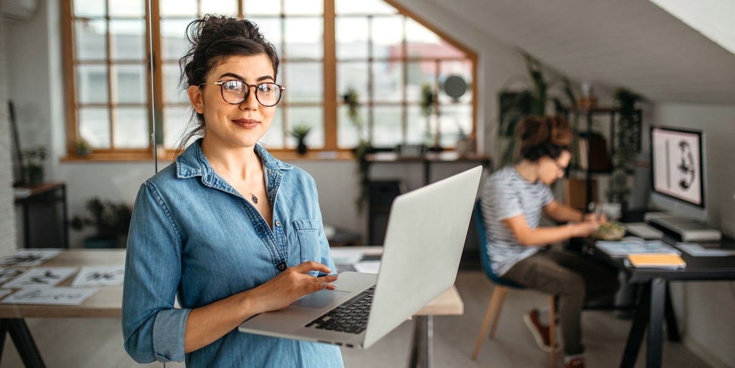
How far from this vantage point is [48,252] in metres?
1.50

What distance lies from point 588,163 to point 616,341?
3.79ft

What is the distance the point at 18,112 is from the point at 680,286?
3505 millimetres

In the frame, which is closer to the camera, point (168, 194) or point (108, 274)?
point (168, 194)

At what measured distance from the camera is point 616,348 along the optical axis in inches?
147

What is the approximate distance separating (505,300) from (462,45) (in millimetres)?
2334

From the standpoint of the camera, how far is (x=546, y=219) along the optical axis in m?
5.27

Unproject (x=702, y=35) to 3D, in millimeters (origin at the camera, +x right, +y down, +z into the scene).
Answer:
(1283, -567, 2619)

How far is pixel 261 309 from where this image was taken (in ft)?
3.68

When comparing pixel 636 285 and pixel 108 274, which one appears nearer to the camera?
pixel 108 274

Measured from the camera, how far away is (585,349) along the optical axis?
3.72 metres

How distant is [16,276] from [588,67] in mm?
3850

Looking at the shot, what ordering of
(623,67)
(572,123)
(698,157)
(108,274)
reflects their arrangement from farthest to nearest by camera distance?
(572,123) → (623,67) → (698,157) → (108,274)

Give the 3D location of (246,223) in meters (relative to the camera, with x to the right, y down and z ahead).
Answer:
(-0.21, 0.07, 1.20)

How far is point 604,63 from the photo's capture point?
4059mm

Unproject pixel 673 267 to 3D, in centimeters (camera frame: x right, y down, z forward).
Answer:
(123, 34, 274)

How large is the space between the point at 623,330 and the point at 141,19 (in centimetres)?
329

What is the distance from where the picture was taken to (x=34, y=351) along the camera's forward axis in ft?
4.75

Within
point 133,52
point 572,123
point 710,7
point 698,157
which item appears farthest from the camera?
point 572,123

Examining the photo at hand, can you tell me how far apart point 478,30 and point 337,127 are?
4.62 ft

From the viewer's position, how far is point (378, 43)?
230 inches

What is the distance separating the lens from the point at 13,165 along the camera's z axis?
1.38 m
